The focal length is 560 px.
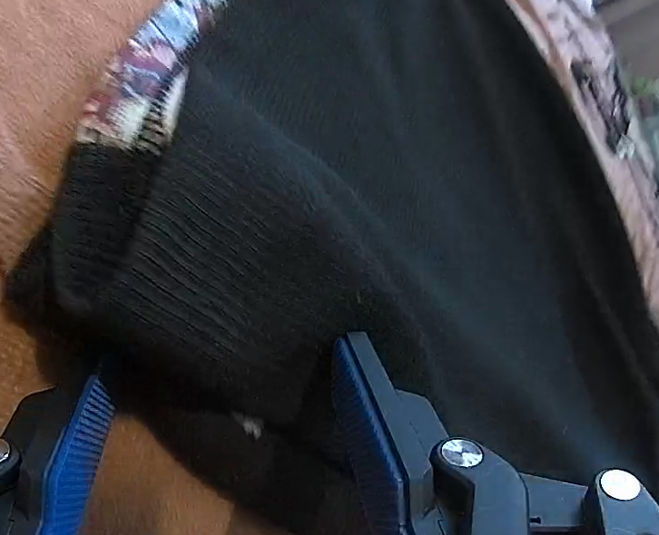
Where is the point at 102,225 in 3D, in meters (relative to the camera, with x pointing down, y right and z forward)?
(-0.008, -0.044, 0.104)

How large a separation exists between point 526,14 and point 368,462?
17.21 inches

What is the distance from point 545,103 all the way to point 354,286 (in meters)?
0.228

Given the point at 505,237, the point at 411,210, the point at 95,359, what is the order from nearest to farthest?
the point at 95,359
the point at 411,210
the point at 505,237

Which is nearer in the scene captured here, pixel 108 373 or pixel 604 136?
pixel 108 373

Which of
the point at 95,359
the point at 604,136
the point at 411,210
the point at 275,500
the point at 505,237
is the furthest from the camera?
the point at 604,136

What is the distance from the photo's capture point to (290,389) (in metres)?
0.121

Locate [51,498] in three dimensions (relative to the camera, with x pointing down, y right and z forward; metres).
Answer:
(0.034, -0.037, 0.067)

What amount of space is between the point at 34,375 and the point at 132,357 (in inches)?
0.78

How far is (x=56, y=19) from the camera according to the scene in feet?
0.375

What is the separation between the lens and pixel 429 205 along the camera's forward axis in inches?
8.18

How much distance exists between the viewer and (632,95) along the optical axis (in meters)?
1.477

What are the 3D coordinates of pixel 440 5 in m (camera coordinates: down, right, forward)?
(-0.123, 0.058, 0.249)

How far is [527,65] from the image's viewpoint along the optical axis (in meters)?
0.291

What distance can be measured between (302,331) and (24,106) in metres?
0.076

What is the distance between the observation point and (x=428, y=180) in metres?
0.211

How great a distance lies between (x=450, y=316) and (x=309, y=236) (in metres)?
0.095

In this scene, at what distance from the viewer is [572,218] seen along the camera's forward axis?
0.303m

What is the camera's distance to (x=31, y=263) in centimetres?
9.6

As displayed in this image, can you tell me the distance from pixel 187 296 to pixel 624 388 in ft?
1.003

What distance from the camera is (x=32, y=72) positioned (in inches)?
4.11

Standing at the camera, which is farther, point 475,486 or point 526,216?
point 526,216

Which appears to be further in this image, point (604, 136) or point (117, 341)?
point (604, 136)
